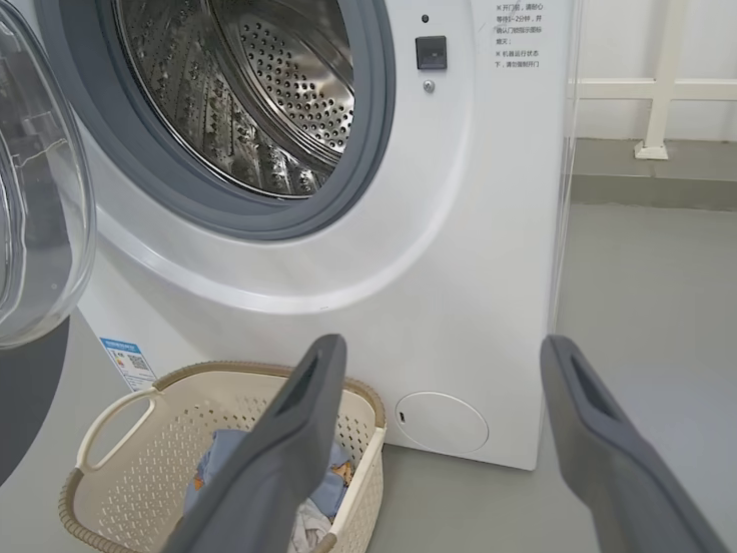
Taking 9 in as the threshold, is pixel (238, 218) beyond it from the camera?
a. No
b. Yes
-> b
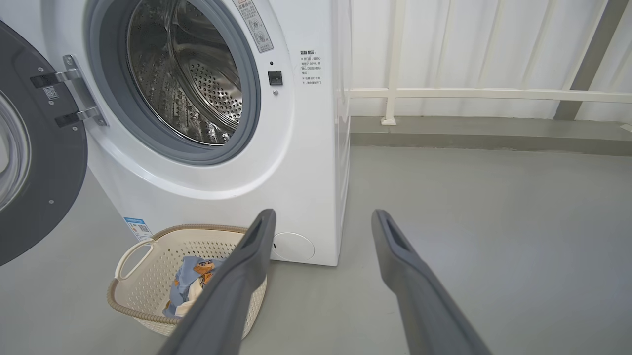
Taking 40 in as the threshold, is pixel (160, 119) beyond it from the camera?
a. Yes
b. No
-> b
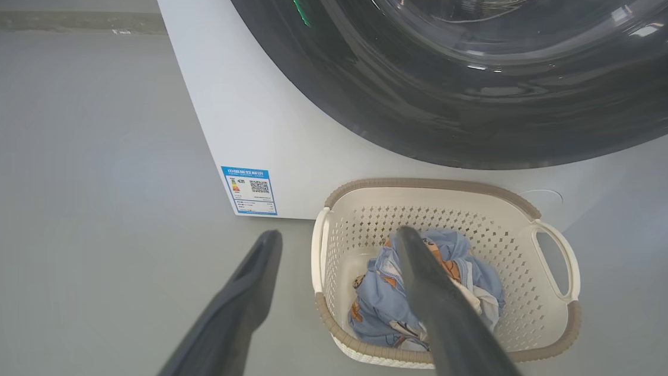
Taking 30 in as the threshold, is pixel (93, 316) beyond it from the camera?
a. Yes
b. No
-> b
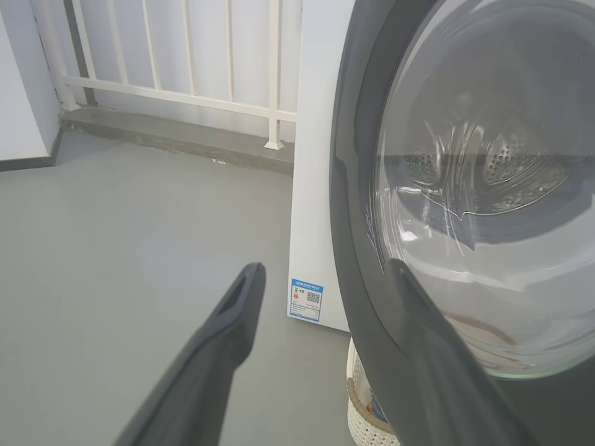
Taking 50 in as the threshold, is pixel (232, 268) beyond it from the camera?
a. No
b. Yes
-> a
